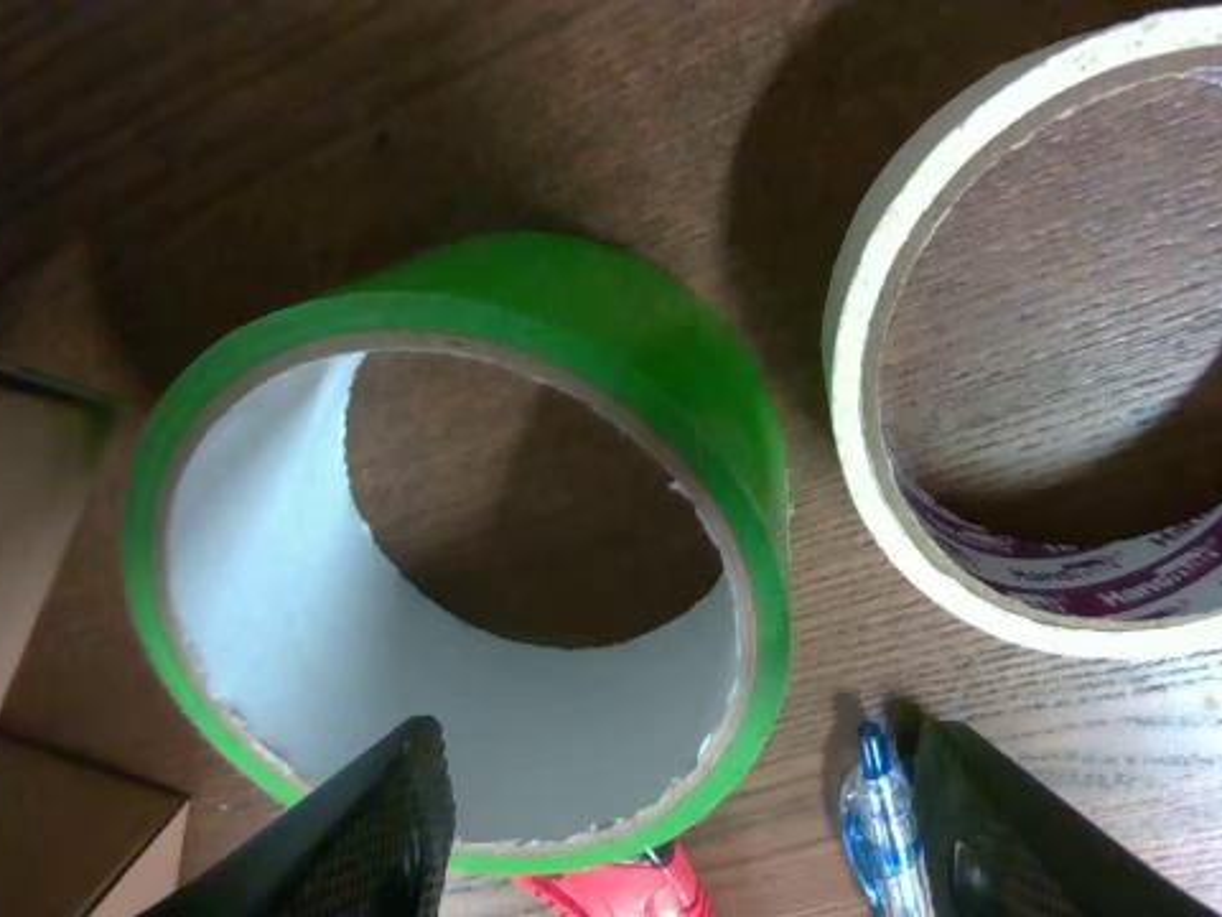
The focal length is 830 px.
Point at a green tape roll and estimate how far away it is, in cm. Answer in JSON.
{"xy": [467, 533], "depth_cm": 16.0}
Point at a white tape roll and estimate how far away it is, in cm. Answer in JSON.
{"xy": [1179, 332], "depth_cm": 13.2}
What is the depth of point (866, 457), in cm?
11.9
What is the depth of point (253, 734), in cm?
11.9
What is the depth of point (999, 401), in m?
0.140
